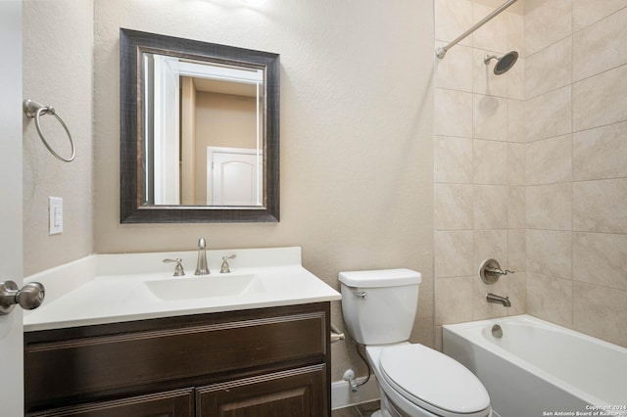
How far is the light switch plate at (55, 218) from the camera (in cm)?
96.8
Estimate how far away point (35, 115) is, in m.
0.824
